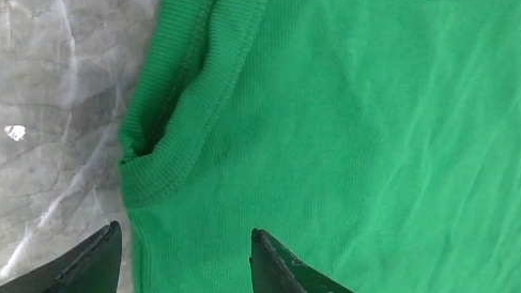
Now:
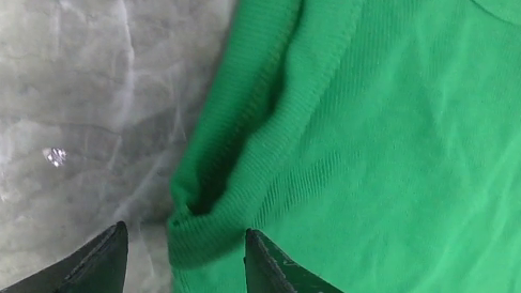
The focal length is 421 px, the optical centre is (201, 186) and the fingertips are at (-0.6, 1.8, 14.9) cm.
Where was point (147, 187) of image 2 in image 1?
[98, 157]
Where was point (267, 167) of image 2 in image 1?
[203, 119]
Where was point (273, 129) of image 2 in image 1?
[205, 86]
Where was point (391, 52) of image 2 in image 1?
[301, 19]
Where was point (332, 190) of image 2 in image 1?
[266, 144]
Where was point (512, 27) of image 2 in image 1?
out of view
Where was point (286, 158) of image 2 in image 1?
[219, 113]
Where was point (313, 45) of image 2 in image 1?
[233, 14]
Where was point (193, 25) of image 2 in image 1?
[122, 15]
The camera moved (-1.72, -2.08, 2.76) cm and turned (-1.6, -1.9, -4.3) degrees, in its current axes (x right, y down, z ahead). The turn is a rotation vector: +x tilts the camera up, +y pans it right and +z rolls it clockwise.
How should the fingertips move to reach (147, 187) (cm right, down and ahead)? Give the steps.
Match in image 1: (98, 157)
Lens distortion: small
Without the rotation = (98, 157) rotated by (1.6, 1.9, 4.3) degrees = (115, 138)
Parallax in y = 138 - 187 = -49 px
Pixels from centre = 138 - 186 = -48 px
Depth = (focal length * move down - pixels from centre * move ahead) / parallax = (421 * (-2.08) - (-48) * 2.76) / (-49) = (-875.68 - (-132.48)) / (-49) = -743.2 / (-49) = 15.2 cm
Right of the camera = (x - centre x) * depth / focal length = (147 - 201) * 15.2 / 421 = -1.9 cm
Down from the camera = (y - centre y) * depth / focal length = (187 - 186) * 15.2 / 421 = 0.0 cm
From the fingertips = (right, down, depth) - fingertips = (-1.9, 0.0, 15.2) - (-0.6, 1.8, 14.9) = (-1.3, -1.8, 0.3) cm
If I closed now, would that point be between the fingertips? maybe
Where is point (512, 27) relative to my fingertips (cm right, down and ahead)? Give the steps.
Match in image 1: out of view, so can't triangulate
Depth by eye: about 17.0 cm
Right of the camera: about 12.8 cm
Down from the camera: about -6.6 cm
From the fingertips = (right, down, depth) - fingertips = (12.8, -6.6, 17.0) - (-0.6, 1.8, 14.9) = (13.4, -8.4, 2.1) cm
If I closed now, would that point be between the fingertips? no
